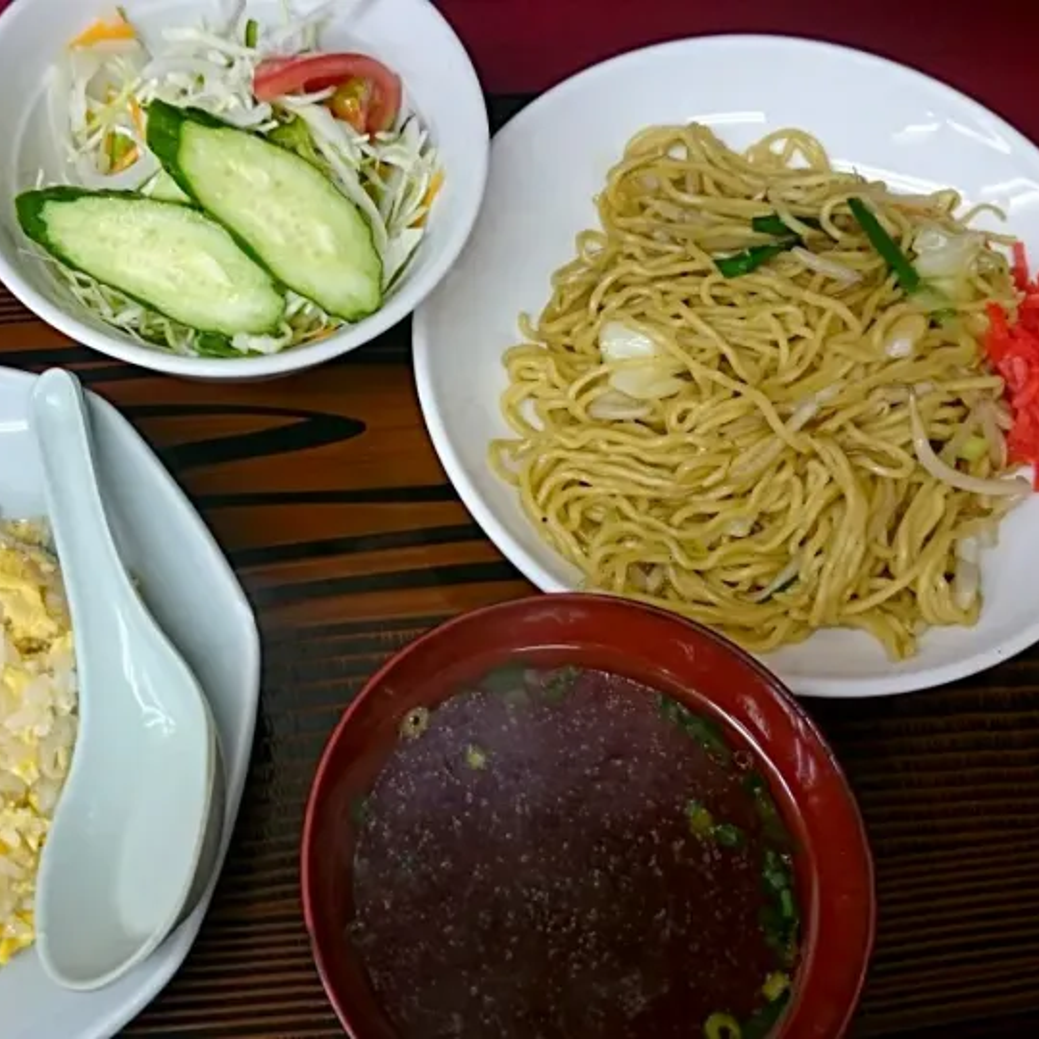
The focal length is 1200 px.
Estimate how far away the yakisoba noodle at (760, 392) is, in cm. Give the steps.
Edge pixels: (488, 449), (1008, 449)
True size across the line of sight: about 14.7 cm
Size in pixels = 1008 - 488 = 520 px
Depth = focal length * true size / size in pixels = 1200 * 14.7 / 520 = 33.9 cm
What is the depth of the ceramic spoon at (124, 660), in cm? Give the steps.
Edge pixels: (74, 376), (78, 992)
True size across the line of sight: about 14.4 cm
Size in pixels = sqrt((78 - 74)^2 + (992 - 376)^2) = 616 px
Depth = focal length * true size / size in pixels = 1200 * 14.4 / 616 = 28.1 cm
